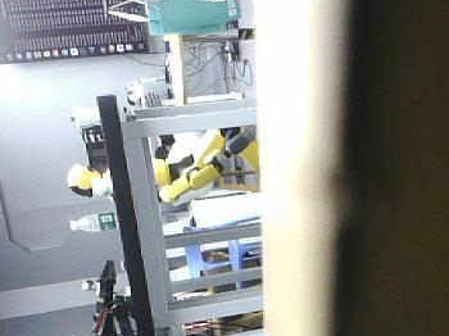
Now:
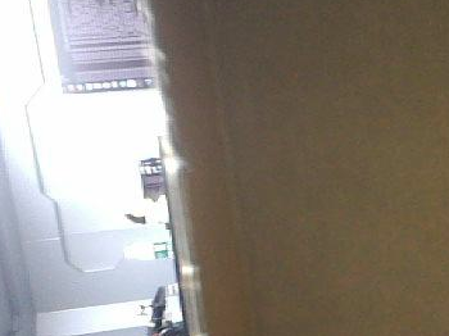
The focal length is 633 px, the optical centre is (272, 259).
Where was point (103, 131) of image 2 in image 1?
[45, 103]
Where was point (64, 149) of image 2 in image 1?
[4, 122]
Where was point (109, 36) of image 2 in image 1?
[49, 2]
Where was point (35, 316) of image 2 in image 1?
out of view
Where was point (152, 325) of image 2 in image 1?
[100, 300]
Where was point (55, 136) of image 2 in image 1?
out of view
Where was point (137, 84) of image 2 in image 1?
[80, 52]
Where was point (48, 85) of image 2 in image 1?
out of view
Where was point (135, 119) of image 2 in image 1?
[79, 91]
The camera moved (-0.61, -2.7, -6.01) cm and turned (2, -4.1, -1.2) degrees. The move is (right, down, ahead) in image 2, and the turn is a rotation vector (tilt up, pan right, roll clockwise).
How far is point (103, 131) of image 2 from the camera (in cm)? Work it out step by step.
Match in image 1: (45, 103)
Lens distortion: small
Without the rotation = (45, 103) rotated by (-2, 4.1, 1.2) degrees = (99, 125)
Disparity in y = 125 − 131 = -6 px, too small to triangulate
Depth ≈ 535.0 cm
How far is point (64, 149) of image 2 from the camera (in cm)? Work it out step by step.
Match in image 1: (4, 122)
Lens distortion: small
Without the rotation = (4, 122) rotated by (-2, 4.1, 1.2) degrees = (60, 143)
Disparity in y = 143 − 149 = -6 px, too small to triangulate
Depth ≈ 531.9 cm
